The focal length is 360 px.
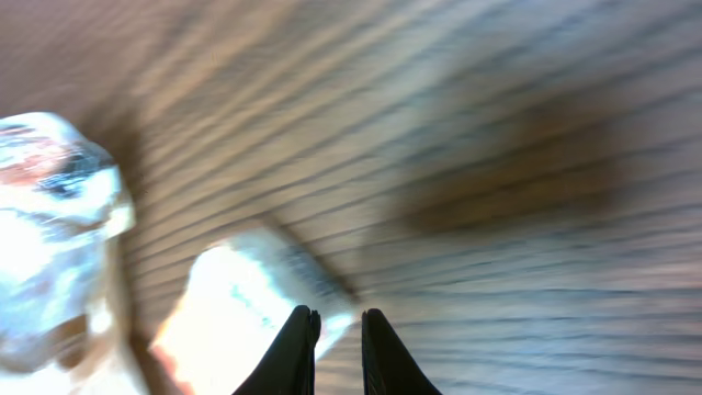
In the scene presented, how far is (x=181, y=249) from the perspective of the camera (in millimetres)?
166

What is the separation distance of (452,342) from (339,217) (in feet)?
0.190

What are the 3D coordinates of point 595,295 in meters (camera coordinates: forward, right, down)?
(0.100, 0.070, 0.028)

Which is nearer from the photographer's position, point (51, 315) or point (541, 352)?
point (541, 352)

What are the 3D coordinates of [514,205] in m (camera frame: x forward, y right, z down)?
(0.102, 0.048, 0.003)

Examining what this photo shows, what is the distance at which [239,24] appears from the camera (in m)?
0.124

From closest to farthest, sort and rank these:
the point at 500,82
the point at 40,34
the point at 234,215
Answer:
the point at 500,82 < the point at 234,215 < the point at 40,34

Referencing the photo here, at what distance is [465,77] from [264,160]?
76 mm

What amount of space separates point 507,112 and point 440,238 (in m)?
0.043

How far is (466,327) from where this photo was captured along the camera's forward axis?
11.8 centimetres

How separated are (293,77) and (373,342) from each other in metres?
0.088

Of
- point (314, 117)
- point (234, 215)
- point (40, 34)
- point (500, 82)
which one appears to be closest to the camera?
point (500, 82)

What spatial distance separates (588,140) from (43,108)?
239mm

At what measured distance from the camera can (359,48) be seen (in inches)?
4.30

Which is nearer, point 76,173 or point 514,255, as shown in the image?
point 514,255

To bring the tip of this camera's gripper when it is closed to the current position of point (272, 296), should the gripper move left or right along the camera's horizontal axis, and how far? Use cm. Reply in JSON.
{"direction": "left", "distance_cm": 2.4}

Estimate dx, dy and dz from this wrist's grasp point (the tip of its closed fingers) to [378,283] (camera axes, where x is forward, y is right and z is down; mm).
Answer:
(32, 11, -3)

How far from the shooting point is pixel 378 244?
12.3cm

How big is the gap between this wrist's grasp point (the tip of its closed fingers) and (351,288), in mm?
38

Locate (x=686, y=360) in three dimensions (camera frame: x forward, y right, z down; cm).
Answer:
(9.5, 9.1, 4.4)

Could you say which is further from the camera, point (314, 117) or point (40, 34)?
point (40, 34)

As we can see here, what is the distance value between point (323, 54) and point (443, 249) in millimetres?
74

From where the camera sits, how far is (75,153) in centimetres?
13.6

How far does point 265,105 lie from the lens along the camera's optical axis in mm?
128

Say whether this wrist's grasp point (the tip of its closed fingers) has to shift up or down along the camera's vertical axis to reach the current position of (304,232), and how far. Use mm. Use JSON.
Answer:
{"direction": "up", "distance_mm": 21}

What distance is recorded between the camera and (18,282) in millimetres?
149

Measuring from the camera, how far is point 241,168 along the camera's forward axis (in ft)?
0.457
